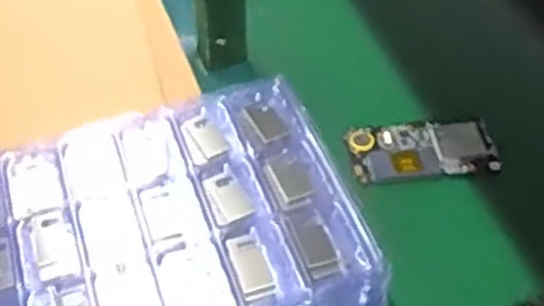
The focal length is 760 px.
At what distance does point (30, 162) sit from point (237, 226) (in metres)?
0.18

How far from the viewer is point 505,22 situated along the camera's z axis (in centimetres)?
78.8

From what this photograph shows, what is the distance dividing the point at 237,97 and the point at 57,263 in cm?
19.7

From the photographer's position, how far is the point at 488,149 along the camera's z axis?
2.207 feet

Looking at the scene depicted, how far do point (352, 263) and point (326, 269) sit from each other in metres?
0.02

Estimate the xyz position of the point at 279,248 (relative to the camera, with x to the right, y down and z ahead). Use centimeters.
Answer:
(0.4, 6.7, 53.1)

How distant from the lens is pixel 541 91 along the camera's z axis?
70.3 cm

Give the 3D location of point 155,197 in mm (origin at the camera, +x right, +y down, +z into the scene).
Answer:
(-89, 34, 575)

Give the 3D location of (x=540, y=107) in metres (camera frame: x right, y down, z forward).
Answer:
(0.233, -0.039, 0.693)

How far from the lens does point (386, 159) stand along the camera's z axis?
66.4 centimetres

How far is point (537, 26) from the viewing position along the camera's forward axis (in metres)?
0.78

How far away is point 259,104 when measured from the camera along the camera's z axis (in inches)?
24.33

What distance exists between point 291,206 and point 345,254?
5.4cm

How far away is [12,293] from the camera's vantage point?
50.8cm

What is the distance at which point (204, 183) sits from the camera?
0.56 m

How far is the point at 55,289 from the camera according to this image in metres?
0.51
